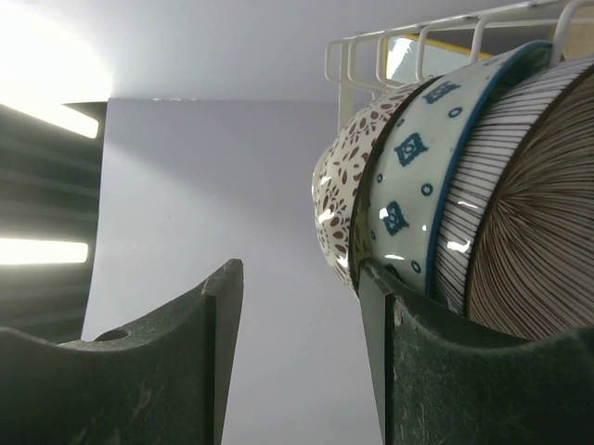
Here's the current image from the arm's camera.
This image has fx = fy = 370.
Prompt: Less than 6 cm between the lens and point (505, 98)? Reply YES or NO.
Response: NO

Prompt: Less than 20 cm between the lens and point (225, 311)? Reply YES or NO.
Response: YES

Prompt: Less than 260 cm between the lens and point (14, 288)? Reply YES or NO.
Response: YES

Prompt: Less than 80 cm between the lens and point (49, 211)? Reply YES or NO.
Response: NO

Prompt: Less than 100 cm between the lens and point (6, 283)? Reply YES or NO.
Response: NO

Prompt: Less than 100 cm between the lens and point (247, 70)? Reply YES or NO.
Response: YES

